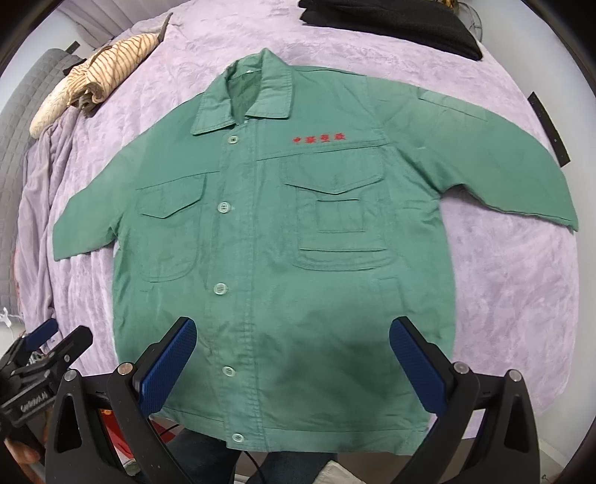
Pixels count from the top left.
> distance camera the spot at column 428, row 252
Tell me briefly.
Its depth is about 20.8 centimetres.
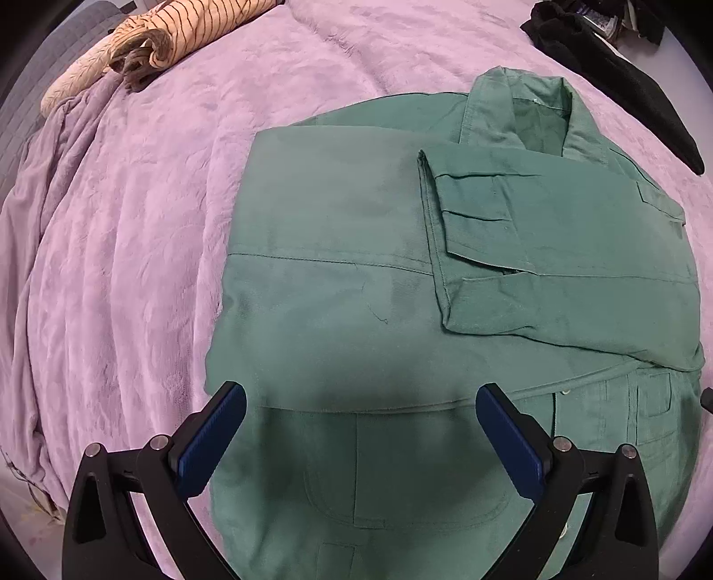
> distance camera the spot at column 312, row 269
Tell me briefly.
Its depth is about 15.4 centimetres.
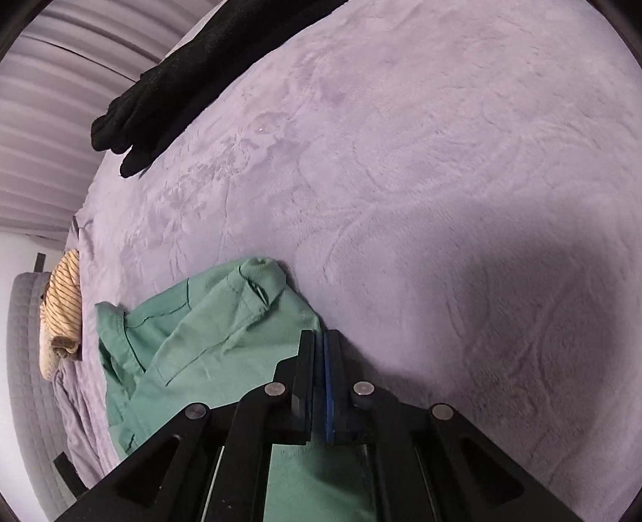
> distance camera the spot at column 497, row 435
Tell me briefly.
Its depth is about 6.3 centimetres.
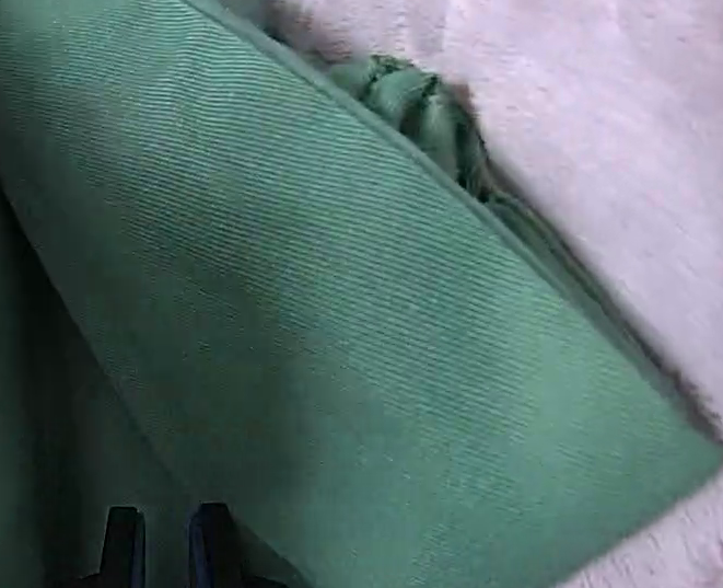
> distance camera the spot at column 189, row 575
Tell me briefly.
Its depth is about 9.5 centimetres.
